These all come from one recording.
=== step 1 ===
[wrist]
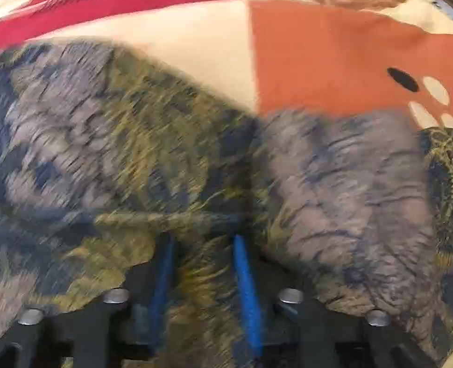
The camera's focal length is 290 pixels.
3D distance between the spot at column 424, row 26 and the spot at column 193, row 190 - 0.319 m.
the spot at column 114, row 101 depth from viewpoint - 0.123 m.
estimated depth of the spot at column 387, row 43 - 0.198 m.
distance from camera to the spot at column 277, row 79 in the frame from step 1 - 0.152 m.
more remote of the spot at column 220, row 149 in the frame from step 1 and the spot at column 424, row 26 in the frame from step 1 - The spot at column 424, row 26 in the frame from step 1.
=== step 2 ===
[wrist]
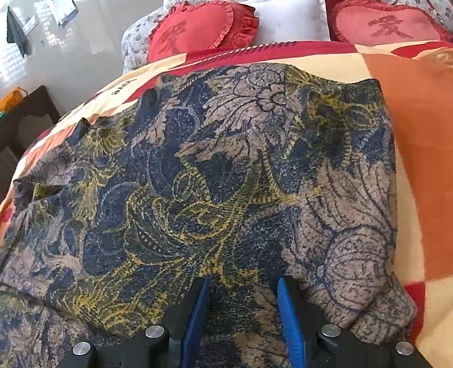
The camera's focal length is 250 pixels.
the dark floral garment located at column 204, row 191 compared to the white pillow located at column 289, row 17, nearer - The dark floral garment.
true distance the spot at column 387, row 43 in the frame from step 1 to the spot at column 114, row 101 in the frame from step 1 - 0.223 m.
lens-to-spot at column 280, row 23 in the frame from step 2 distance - 0.582 m.
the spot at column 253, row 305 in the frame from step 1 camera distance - 0.080 m.
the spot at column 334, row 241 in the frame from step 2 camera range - 0.102 m.
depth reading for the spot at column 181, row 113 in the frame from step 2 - 0.211 m.
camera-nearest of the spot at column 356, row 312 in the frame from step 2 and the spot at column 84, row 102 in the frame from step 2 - The spot at column 356, row 312 in the frame from step 2.
